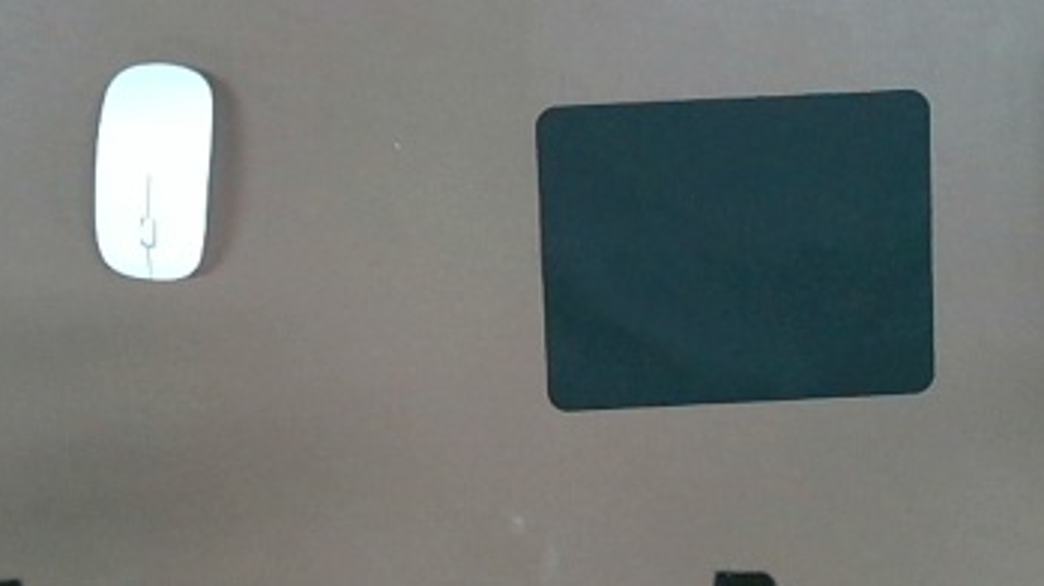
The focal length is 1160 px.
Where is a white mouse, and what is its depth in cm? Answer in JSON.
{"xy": [157, 109], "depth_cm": 60.1}
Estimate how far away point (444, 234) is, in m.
0.613
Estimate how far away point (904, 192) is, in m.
0.610
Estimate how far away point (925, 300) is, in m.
0.616
